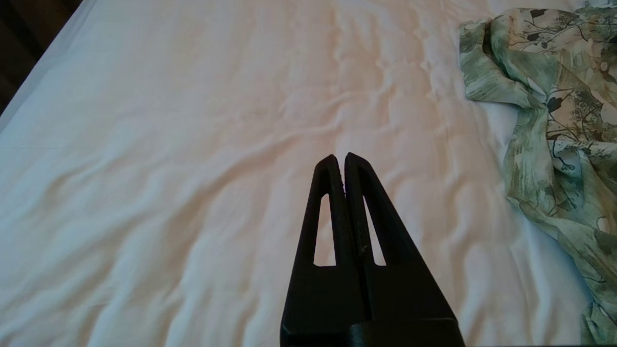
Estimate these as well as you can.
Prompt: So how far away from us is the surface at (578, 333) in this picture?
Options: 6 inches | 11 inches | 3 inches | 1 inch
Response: 11 inches

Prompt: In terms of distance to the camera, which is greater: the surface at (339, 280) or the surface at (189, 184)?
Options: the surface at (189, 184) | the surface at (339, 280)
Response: the surface at (189, 184)

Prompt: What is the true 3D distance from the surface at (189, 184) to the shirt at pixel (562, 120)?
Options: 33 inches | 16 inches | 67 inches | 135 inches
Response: 16 inches

